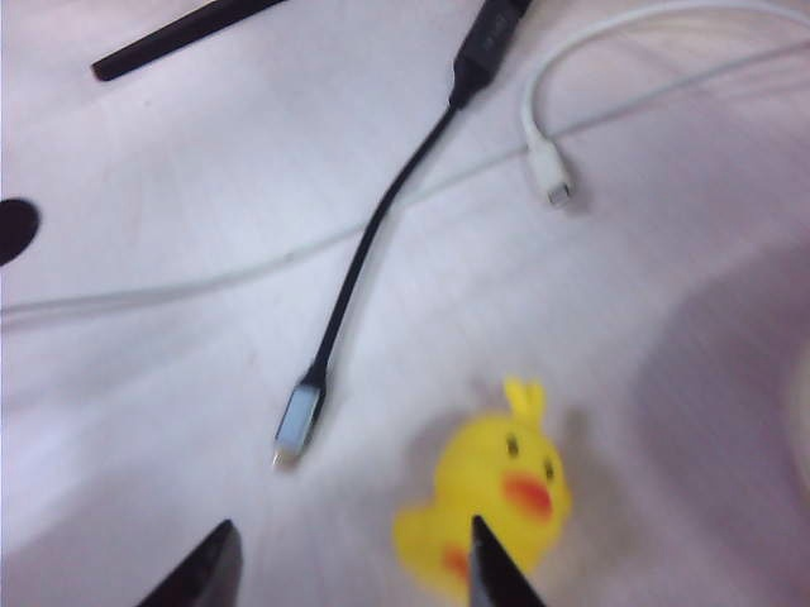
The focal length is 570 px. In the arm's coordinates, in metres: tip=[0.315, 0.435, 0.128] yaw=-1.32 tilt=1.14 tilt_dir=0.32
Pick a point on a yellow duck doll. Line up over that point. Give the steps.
Yellow duck doll: at (499, 471)
Spot straight below the gripper: (415, 584)
Gap right in the image ~ 0.024 m
Gap up in the image ~ 0.024 m
Image right, in the arm's axes = (cos(yaw), sin(yaw)) = (cos(-1.32), sin(-1.32)) = (0.248, -0.969)
Image up, in the arm's axes = (-sin(yaw), cos(yaw)) = (0.969, 0.248)
Move = gap right * image right + gap up * image up = 0.024 * (0.248, -0.969) + 0.024 * (0.969, 0.248) = (0.029, -0.017) m
Goal = tip + move = (0.315, 0.435) + (0.029, -0.017) = (0.344, 0.418) m
Length of the move = sqrt(0.029**2 + (-0.017)**2) = 0.034 m
Lined up already (within 0.02 m)? 0.034 >= 0.02, so no
